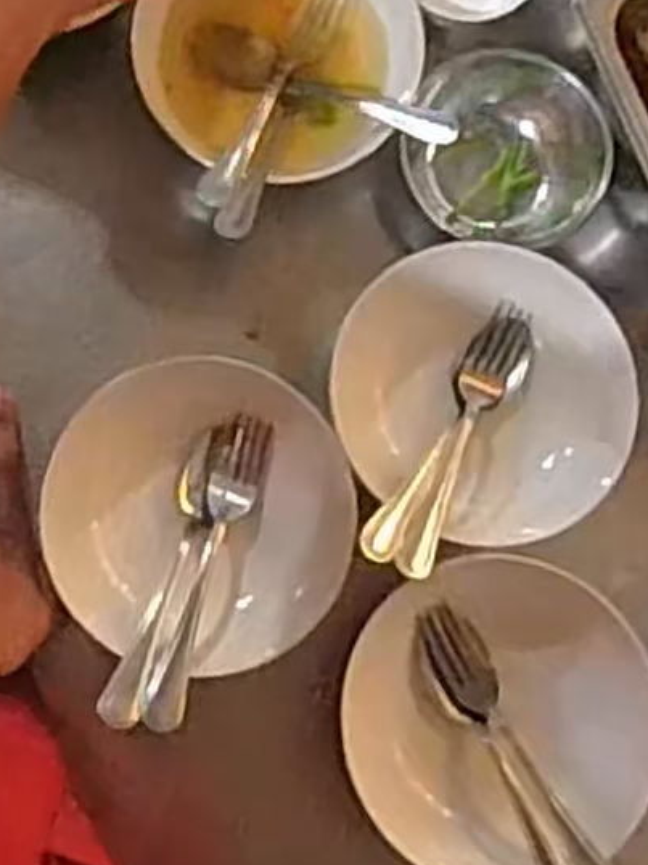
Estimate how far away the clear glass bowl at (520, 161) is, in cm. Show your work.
Edges: (399, 149), (615, 149)
Physical size ≈ 13.0 cm
Apparent size = 615 − 399 = 216 px
Focal length ≈ 1250 px
Depth = focal length × physical size / apparent size = 1250 × 13.0 / 216 = 75.2 cm
